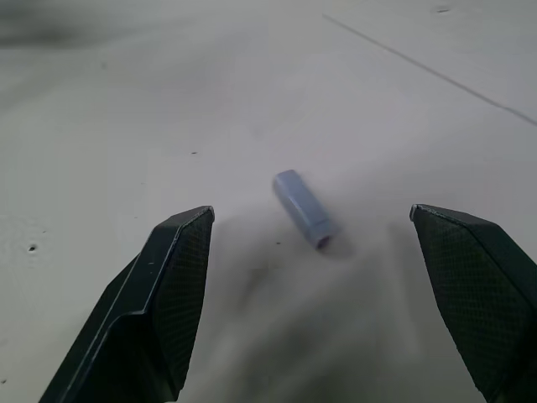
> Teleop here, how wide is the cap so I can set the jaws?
12 millimetres
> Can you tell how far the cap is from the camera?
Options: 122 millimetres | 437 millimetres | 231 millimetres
122 millimetres
